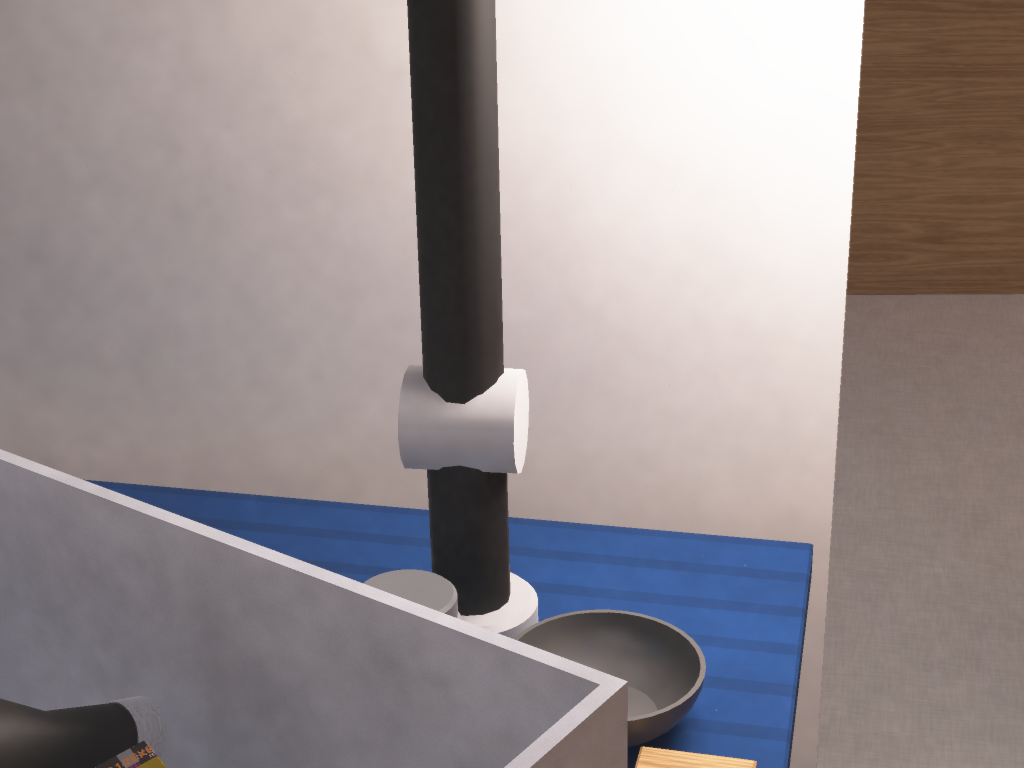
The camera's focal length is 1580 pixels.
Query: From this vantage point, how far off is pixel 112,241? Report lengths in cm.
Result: 124.7 centimetres.
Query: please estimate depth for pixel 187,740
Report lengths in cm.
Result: 72.9 centimetres.
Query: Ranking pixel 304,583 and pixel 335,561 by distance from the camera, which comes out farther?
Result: Pixel 335,561.
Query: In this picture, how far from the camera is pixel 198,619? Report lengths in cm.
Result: 69.2 centimetres.
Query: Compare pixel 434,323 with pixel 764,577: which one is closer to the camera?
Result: Pixel 434,323.
